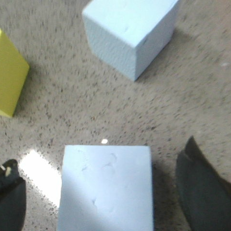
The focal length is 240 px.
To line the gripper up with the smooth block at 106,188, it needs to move six millimetres to the right.
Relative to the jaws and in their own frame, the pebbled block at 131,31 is twenty-six millimetres to the right, sixty-three millimetres up and one hundred millimetres forward.
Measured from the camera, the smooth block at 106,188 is one hundred fifty millimetres away.
